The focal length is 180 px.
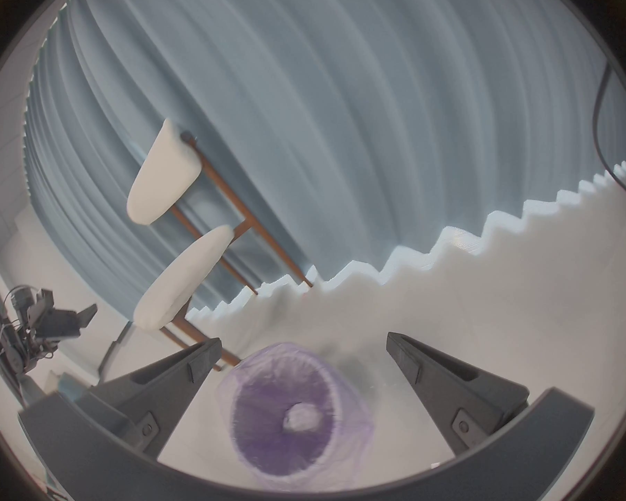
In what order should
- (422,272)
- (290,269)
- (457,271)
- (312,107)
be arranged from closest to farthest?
(312,107)
(457,271)
(422,272)
(290,269)

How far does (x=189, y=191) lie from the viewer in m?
0.598

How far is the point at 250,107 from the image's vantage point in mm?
394

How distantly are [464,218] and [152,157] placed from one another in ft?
3.350

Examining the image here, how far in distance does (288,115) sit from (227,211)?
0.452 meters

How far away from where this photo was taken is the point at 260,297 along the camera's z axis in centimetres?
89.8

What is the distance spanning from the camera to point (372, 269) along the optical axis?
2.191 feet

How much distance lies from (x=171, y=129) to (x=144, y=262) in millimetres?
908

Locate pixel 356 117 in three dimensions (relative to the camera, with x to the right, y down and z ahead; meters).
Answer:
(0.113, -0.336, 0.389)

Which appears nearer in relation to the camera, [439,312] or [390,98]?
[390,98]

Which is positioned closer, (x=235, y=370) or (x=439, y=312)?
(x=235, y=370)

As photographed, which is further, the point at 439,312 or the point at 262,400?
the point at 439,312

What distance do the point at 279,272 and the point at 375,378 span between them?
0.613 m

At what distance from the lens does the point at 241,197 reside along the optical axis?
0.547m

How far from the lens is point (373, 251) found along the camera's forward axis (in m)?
0.562

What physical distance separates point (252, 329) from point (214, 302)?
37.3 centimetres

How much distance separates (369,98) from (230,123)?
35.1cm

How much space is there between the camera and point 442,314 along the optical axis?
0.417 meters

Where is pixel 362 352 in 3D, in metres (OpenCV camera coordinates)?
(0.143, 0.293, 0.464)

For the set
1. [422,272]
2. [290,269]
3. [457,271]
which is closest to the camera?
[457,271]

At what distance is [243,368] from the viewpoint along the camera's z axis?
0.314 meters

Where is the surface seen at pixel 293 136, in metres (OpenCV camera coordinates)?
(-0.051, -0.302, 0.426)

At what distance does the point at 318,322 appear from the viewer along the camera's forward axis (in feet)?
2.033
